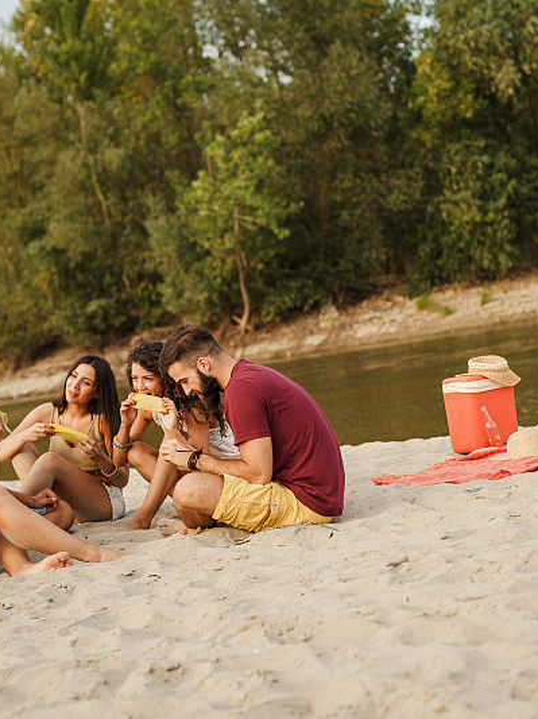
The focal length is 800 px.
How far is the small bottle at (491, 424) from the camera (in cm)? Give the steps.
Edges: (484, 405), (497, 447)
Physical size: about 36.5 cm
Size in pixels = sqrt((497 - 484)^2 + (447 - 405)^2) = 44 px
Distance from the camera = focal length * physical size / size in pixels = 800 * 36.5 / 44 = 663.6 cm
